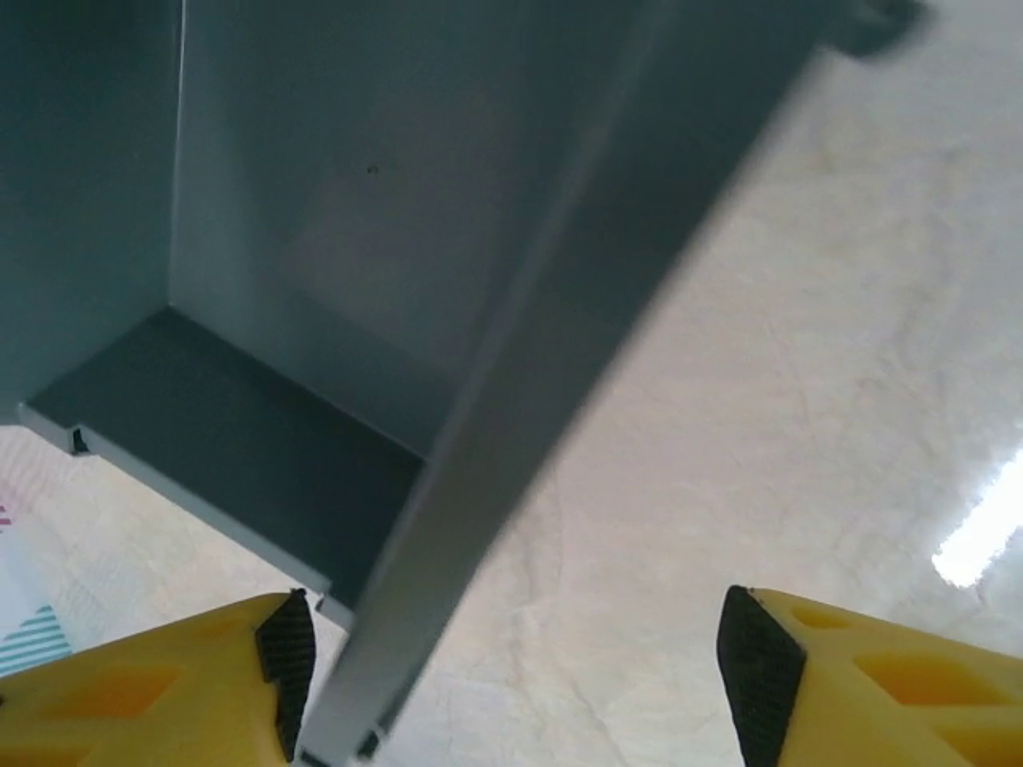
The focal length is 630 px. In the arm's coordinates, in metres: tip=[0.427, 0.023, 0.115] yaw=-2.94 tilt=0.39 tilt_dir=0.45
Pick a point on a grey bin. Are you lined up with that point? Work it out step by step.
Grey bin: at (331, 248)
Going straight down, the gripper lands at: (648, 331)
Error right in the picture ≈ -0.100 m
Error up in the picture ≈ 0.013 m
Picture right, in the arm's axes = (cos(yaw), sin(yaw)) = (cos(-2.94), sin(-2.94)) = (-0.980, -0.200)
Picture up, in the arm's axes = (-sin(yaw), cos(yaw)) = (0.200, -0.980)
Move = error right × picture right + error up × picture up = -0.100 × (-0.980, -0.200) + 0.013 × (0.200, -0.980) = (0.101, 0.007) m
Goal = tip + move = (0.427, 0.023) + (0.101, 0.007) = (0.528, 0.030) m
Length of the move = √(0.101² + 0.007²) = 0.101 m
Lined up (within 0.02 m)? 0.101 ≥ 0.02, so no
